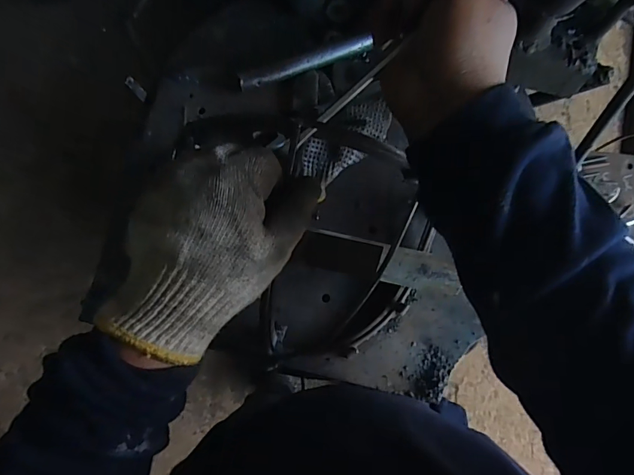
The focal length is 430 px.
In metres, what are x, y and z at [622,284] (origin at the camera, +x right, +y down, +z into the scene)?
(0.149, 0.023, 0.209)

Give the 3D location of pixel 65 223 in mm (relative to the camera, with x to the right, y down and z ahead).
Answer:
(-844, -46, 1440)

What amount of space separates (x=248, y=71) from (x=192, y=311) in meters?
0.285

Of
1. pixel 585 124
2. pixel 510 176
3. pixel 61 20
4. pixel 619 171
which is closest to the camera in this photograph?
pixel 510 176

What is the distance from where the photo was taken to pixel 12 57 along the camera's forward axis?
1.523m

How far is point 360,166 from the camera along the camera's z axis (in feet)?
1.357

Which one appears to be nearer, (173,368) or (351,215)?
(173,368)

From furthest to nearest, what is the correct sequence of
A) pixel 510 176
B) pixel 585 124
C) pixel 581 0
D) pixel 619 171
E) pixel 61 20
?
pixel 61 20 > pixel 585 124 > pixel 619 171 > pixel 581 0 > pixel 510 176

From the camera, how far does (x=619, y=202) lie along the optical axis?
0.702 meters

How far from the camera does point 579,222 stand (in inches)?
8.45

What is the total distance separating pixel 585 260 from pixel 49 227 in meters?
1.559

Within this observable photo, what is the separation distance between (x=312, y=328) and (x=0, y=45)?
5.789 ft

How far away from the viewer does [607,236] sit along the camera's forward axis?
214 mm

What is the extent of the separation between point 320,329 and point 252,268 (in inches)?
6.60

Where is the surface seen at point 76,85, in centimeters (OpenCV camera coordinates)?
(-76.5, -48.3, 136.3)

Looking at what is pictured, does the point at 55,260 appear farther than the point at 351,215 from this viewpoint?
Yes

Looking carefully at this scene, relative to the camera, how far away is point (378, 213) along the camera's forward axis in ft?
1.370

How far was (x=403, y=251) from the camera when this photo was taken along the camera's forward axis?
36.3 cm

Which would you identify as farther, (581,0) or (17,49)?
(17,49)

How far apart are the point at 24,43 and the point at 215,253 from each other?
1.769m

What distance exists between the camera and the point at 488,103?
226mm

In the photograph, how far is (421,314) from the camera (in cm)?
39.8

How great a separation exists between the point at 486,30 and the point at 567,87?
1.135 ft
